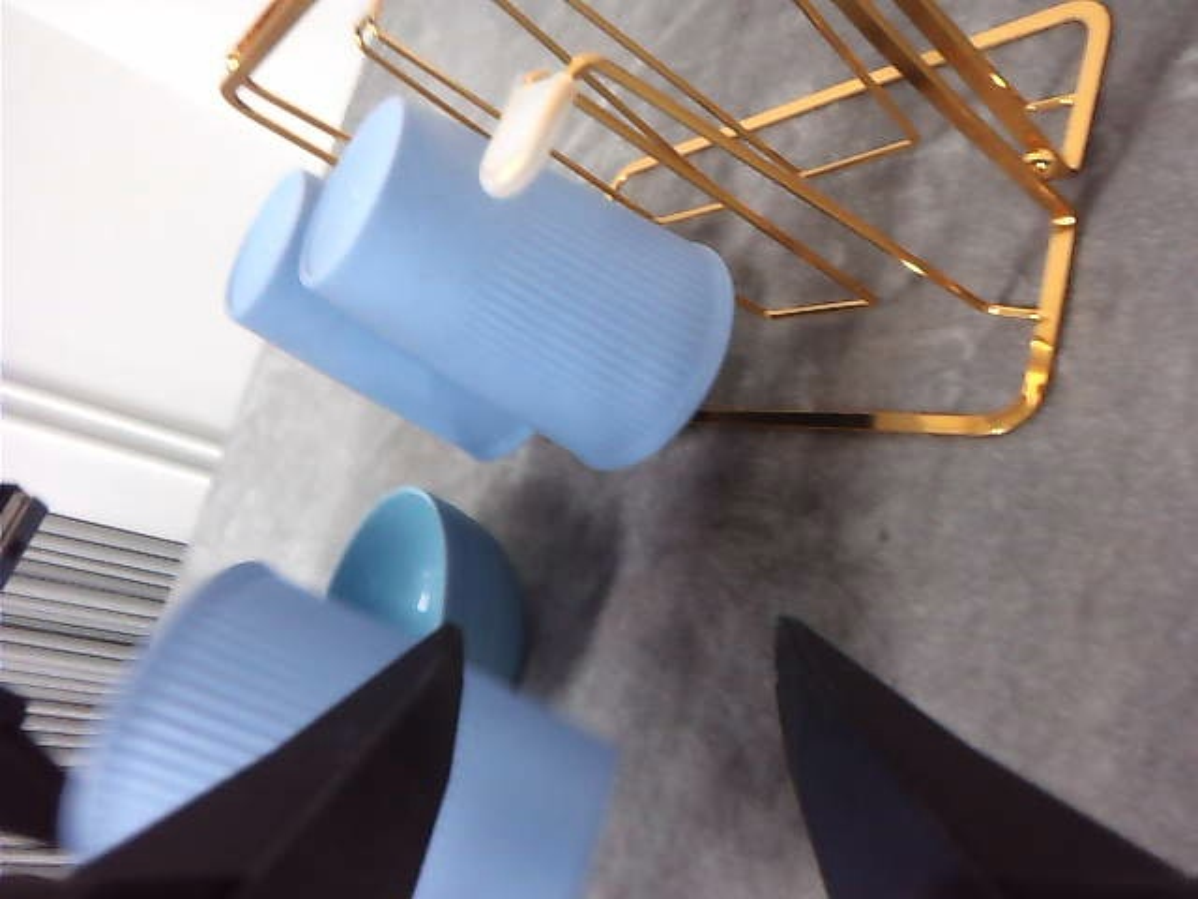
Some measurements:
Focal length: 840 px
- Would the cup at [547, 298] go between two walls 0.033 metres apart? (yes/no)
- no
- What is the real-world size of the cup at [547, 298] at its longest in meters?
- about 0.123 metres
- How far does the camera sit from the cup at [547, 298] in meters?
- about 0.226 metres
